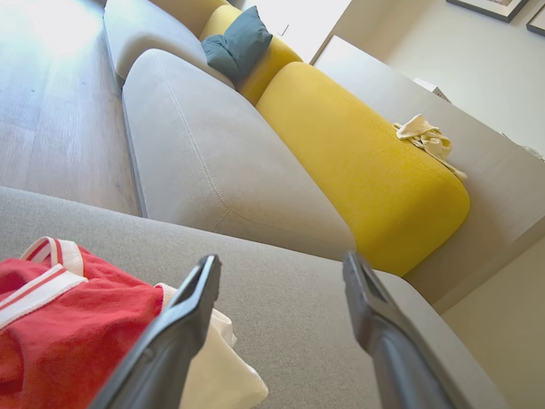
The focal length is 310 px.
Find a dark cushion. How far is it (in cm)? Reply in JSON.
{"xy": [236, 48], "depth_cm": 153.1}
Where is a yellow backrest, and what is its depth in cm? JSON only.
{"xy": [399, 198], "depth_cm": 90.1}
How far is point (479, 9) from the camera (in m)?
1.391
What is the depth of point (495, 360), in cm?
110.1
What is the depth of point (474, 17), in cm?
141.1
